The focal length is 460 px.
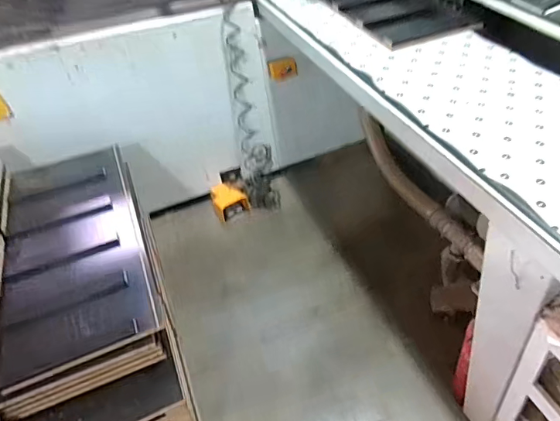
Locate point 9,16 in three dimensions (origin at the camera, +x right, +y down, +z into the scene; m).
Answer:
(-0.907, -0.664, 1.702)

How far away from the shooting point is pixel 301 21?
1.52 m

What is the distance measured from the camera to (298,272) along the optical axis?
5.732 ft

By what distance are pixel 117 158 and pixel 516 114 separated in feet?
4.27

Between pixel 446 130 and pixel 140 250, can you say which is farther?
pixel 140 250

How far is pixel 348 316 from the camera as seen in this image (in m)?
1.62

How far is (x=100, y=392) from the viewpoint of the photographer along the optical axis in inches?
45.37

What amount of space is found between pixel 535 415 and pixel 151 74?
5.532ft

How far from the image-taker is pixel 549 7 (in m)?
1.06

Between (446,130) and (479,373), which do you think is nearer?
(446,130)

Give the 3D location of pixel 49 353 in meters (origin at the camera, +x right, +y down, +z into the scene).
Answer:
(-0.529, 0.332, 1.170)

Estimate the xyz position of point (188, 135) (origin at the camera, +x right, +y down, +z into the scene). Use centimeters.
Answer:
(-37.8, -32.3, 201.9)

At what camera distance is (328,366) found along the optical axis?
1.56 metres

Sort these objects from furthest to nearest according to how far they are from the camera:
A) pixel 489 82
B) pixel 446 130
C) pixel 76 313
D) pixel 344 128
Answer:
1. pixel 344 128
2. pixel 76 313
3. pixel 489 82
4. pixel 446 130

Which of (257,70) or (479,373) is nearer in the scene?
(479,373)

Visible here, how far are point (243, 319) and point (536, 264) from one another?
3.552 ft

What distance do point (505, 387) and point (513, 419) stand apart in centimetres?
10.2

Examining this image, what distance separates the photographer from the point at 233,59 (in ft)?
5.99

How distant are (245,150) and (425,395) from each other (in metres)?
1.23

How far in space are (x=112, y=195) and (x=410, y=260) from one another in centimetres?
109.1

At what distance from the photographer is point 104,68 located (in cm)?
174.1

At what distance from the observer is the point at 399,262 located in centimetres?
180.5

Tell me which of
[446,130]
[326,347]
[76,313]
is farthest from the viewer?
[326,347]
